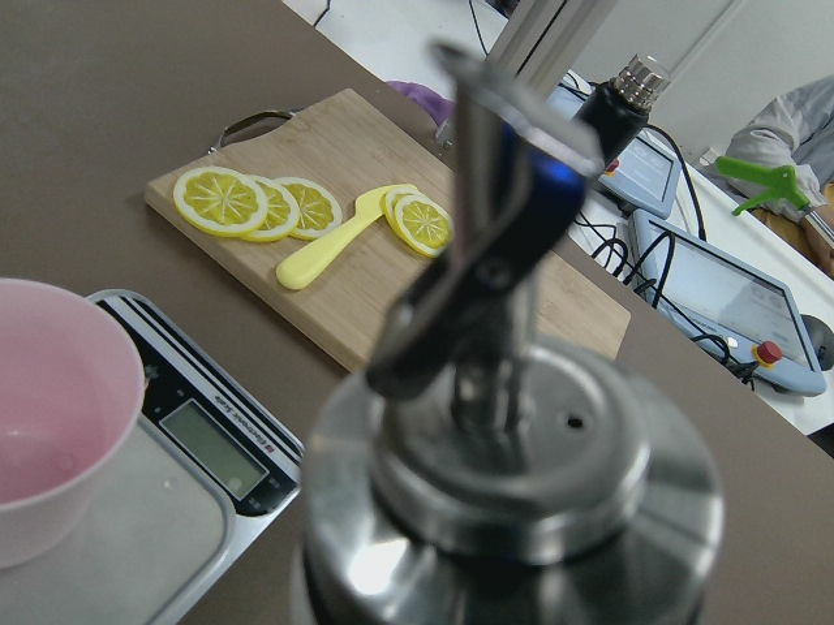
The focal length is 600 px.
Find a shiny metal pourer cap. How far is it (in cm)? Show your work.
Location: (641, 81)
Edges: (627, 66), (657, 96)
Span in the image = √((657 − 627)² + (96 − 66)²) = 42 px
Real span ≈ 4.7 cm
Depth = focal length × real span ÷ span in the image = 600 × 4.7 ÷ 42 = 67.1 cm
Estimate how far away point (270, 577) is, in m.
0.290
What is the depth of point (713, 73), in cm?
213.1
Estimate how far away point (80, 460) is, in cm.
23.9
